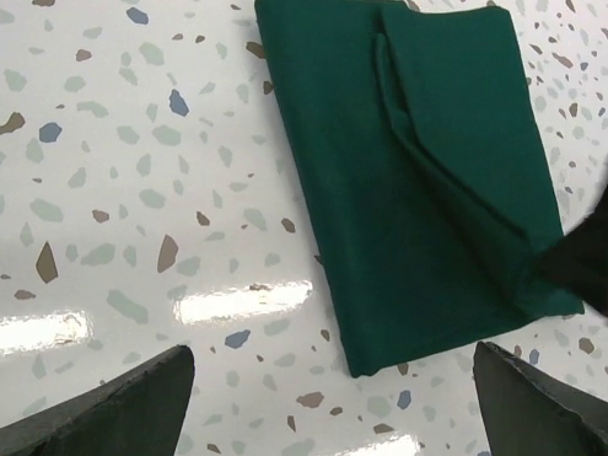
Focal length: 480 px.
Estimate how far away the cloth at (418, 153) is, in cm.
41.8
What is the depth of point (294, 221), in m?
0.382
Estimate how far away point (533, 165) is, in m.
0.455
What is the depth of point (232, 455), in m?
0.335
